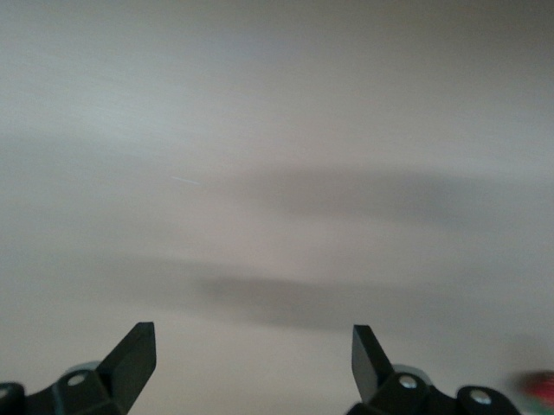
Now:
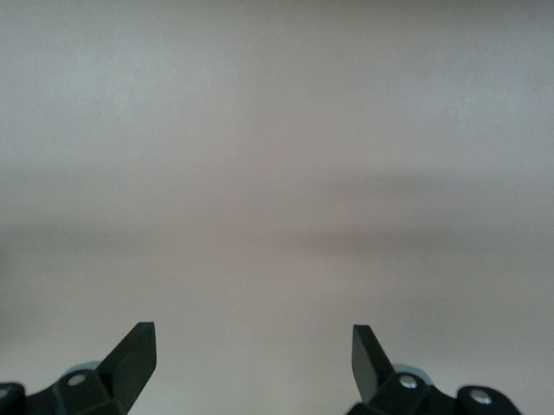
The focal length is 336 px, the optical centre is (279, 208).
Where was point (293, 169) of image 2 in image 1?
hidden
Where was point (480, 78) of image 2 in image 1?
out of view
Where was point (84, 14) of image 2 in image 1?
[27, 53]
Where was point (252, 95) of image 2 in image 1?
[355, 238]
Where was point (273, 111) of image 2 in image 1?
[395, 271]
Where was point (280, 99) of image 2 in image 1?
[412, 251]
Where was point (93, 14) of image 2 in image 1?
[47, 55]
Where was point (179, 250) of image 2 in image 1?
out of view
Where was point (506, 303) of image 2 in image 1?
out of view
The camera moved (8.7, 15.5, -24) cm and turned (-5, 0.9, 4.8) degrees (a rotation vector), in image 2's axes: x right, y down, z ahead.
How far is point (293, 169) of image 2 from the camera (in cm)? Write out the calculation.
Match in image 1: hidden, so can't triangulate
Estimated depth ≈ 49.7 cm
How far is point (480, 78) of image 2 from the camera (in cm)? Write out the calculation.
Match in image 1: out of view, so can't triangulate
Estimated depth ≈ 46.6 cm
